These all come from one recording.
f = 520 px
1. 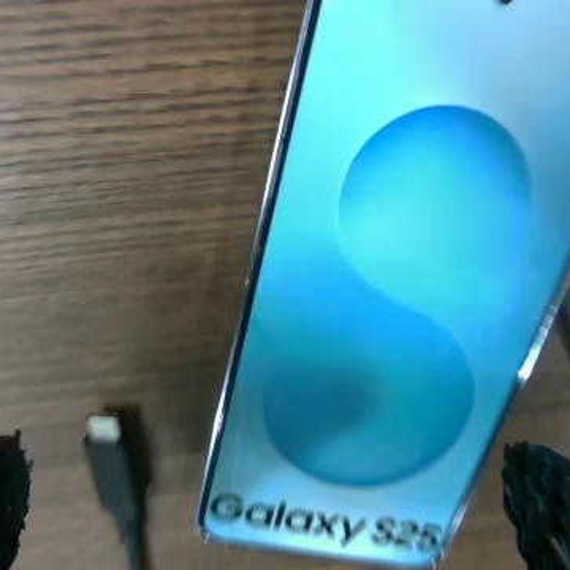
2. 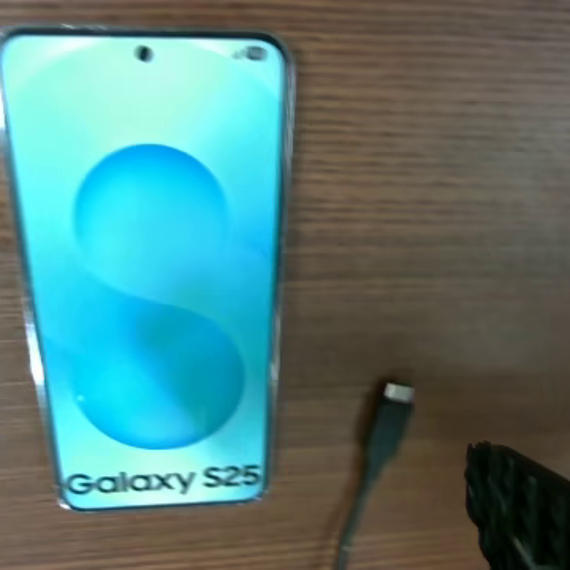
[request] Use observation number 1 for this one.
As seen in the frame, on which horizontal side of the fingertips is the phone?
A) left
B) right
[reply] B)
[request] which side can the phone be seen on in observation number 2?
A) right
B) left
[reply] B)
